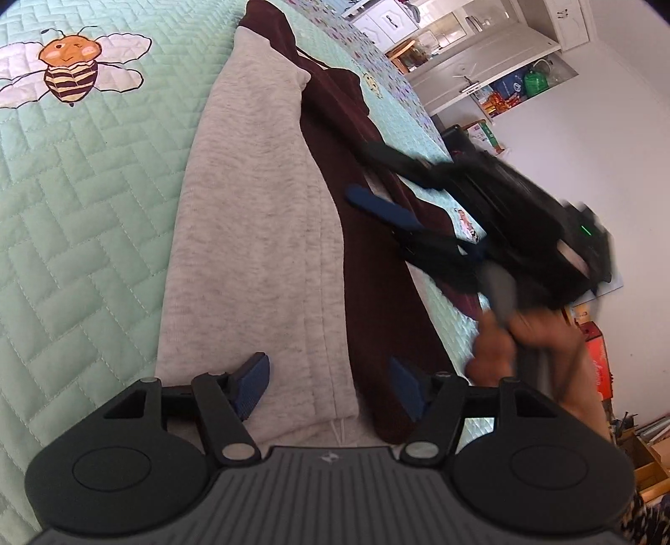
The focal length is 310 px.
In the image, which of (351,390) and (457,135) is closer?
(351,390)

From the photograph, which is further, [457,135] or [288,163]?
[457,135]

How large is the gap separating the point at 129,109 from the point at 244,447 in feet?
0.677

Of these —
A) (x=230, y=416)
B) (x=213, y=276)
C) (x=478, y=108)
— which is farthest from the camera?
(x=478, y=108)

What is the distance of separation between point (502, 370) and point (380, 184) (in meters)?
0.231

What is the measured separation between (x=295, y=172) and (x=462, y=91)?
276.7 centimetres

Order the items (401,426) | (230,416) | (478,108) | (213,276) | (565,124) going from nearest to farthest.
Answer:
(230,416)
(213,276)
(401,426)
(565,124)
(478,108)

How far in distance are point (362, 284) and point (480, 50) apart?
327.2 centimetres

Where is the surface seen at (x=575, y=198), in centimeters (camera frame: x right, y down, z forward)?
(169.7, -59.0, 160.0)

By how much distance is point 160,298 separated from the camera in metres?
0.135

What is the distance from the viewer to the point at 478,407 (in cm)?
8.3

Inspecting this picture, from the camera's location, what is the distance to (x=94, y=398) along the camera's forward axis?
9.2 cm

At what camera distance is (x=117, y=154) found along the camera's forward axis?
0.137 metres

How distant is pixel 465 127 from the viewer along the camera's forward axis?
6.937 ft

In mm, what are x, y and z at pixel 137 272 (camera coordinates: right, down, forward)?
(-93, -5, 130)

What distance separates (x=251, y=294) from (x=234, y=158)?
0.288 feet

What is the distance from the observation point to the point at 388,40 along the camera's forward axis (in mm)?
1823

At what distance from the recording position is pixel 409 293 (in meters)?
0.261

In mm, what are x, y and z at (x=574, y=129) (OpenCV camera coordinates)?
(1876, -1181, 1617)

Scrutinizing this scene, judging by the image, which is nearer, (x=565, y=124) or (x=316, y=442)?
(x=316, y=442)

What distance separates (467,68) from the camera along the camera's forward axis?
217.5 centimetres

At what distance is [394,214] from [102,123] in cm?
20.3

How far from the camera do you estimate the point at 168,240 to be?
14.8cm
